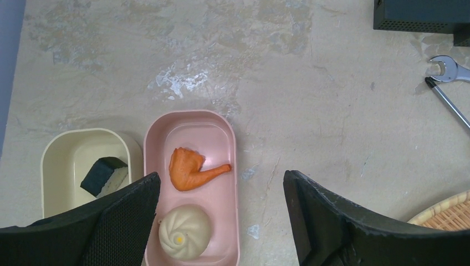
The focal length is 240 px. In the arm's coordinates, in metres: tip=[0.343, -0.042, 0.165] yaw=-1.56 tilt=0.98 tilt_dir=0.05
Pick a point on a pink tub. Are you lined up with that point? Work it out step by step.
Pink tub: at (196, 130)
Going straight down, the gripper lands at: (236, 171)
Gap right in the picture ≈ -0.052 m
Gap up in the picture ≈ 0.051 m
Picture right, in the arm's axes = (cos(yaw), sin(yaw)) = (cos(-1.56), sin(-1.56)) = (0.011, -1.000)
Picture up, in the arm's axes = (-sin(yaw), cos(yaw)) = (1.000, 0.011)
Move = gap right × picture right + gap up × picture up = -0.052 × (0.011, -1.000) + 0.051 × (1.000, 0.011) = (0.050, 0.053) m
New position = tip + move = (0.343, -0.042) + (0.050, 0.053) = (0.393, 0.011) m
Length of the move = √(0.050² + 0.053²) = 0.073 m
Lined up (within 0.02 m)? 0.073 ≥ 0.02, so no
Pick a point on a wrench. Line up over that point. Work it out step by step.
Wrench: at (454, 72)
Going straight down, the gripper lands at: (236, 171)
Gap right in the picture ≈ 0.267 m
Gap up in the picture ≈ 0.122 m
Picture right, in the arm's axes = (cos(yaw), sin(yaw)) = (cos(-1.56), sin(-1.56)) = (0.011, -1.000)
Picture up, in the arm's axes = (-sin(yaw), cos(yaw)) = (1.000, 0.011)
Move = gap right × picture right + gap up × picture up = 0.267 × (0.011, -1.000) + 0.122 × (1.000, 0.011) = (0.125, -0.266) m
New position = tip + move = (0.343, -0.042) + (0.125, -0.266) = (0.468, -0.308) m
Length of the move = √(0.125² + (-0.266)²) = 0.294 m
Already lined up (within 0.02 m)? 0.294 ≥ 0.02, so no
